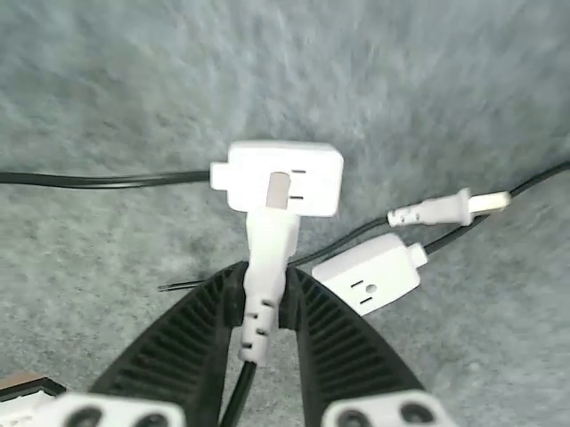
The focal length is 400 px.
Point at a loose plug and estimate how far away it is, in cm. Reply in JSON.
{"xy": [441, 211], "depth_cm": 19.4}
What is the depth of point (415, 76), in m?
0.180
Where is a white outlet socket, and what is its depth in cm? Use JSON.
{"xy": [307, 178], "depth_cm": 17.9}
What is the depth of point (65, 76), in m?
0.176
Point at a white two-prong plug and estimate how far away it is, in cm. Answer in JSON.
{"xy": [264, 258], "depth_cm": 11.9}
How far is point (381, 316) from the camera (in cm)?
23.7
